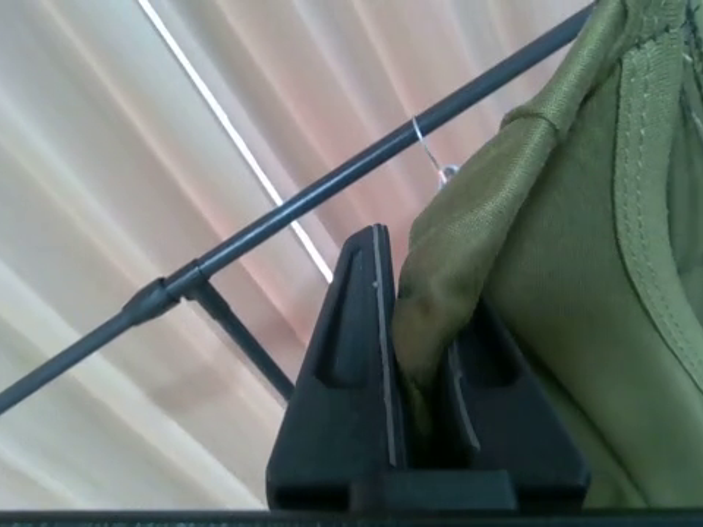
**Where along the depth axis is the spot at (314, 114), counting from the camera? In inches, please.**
About 25.8 in.

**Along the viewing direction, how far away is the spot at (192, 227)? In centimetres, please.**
About 68.0 cm.

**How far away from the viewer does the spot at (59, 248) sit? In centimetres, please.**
About 64.1 cm.

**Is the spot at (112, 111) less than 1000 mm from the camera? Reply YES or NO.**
YES.

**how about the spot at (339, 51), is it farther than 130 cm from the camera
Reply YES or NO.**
NO.

